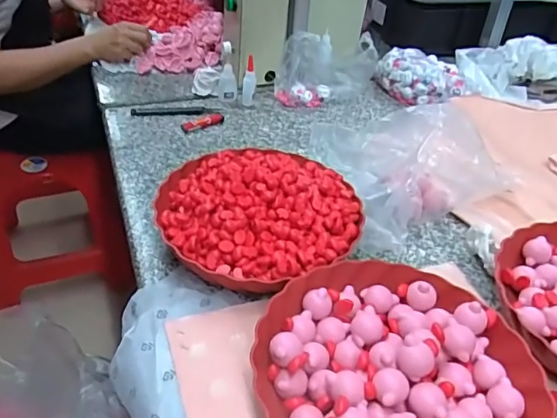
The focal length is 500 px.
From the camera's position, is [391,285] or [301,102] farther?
[301,102]

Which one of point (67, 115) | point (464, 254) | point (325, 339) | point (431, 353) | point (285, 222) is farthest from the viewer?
point (67, 115)

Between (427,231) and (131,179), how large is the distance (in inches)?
16.07

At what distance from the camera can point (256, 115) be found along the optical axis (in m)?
0.870

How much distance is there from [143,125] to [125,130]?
0.102 ft

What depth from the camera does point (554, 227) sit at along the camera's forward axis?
1.985ft

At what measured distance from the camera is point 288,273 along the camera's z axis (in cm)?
50.0

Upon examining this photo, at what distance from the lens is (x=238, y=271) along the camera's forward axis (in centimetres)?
51.1

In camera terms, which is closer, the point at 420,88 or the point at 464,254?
the point at 464,254

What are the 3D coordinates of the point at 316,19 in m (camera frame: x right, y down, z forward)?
(0.072, -0.360, 0.949)

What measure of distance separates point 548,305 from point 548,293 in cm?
1.3

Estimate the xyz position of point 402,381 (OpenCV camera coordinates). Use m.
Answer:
(0.103, 0.142, 0.417)

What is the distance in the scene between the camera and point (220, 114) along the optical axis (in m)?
0.851

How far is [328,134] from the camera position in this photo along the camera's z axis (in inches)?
27.69

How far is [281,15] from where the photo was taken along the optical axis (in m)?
0.886

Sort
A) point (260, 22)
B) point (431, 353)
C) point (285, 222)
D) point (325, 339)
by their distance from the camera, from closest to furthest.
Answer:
point (431, 353) → point (325, 339) → point (285, 222) → point (260, 22)

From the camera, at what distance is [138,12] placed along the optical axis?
1.147 metres

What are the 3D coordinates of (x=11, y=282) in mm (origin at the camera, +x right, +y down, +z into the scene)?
(-719, 198, 1296)

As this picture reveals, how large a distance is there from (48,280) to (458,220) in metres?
1.129

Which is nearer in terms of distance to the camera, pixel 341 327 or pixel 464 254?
pixel 341 327

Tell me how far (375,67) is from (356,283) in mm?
595

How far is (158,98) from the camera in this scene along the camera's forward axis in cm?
89.0

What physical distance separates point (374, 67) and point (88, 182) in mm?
827
